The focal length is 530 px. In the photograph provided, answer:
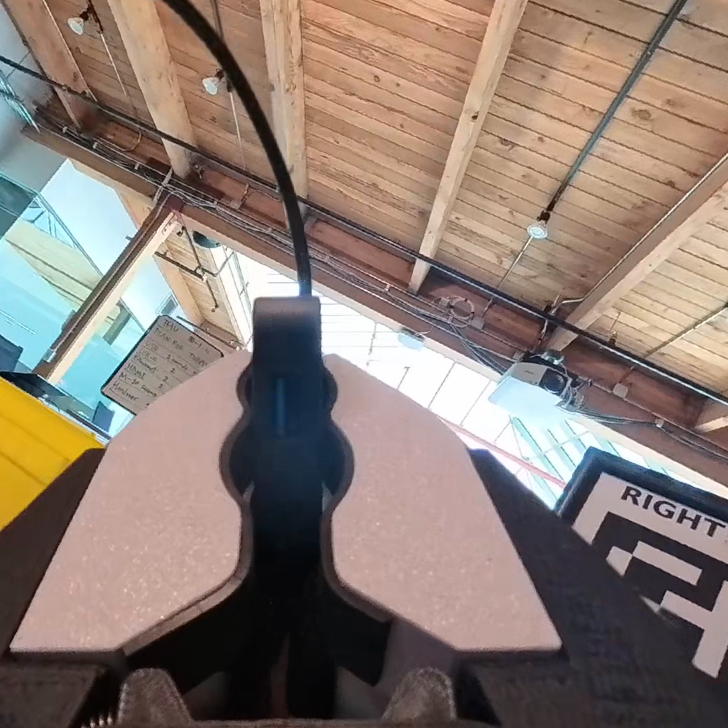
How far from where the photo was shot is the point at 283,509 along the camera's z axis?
10.7 cm

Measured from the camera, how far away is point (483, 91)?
287.9 cm

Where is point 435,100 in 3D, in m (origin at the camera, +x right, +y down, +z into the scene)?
(0.372, -1.558, 3.420)

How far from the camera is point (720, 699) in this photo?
501 mm

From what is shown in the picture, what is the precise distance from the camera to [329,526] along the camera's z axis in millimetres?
78

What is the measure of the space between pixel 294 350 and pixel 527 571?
0.191ft

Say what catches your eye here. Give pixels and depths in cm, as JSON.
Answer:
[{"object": "black switch", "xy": [285, 326], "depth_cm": 10.7}]

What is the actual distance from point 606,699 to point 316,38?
3938 mm

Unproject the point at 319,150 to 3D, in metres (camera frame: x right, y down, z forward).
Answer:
(-0.408, -1.649, 4.303)

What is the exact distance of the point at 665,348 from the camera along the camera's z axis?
436.1cm

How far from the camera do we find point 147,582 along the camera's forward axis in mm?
66

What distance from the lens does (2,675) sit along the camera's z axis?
0.173 ft

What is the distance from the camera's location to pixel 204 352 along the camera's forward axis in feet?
5.491
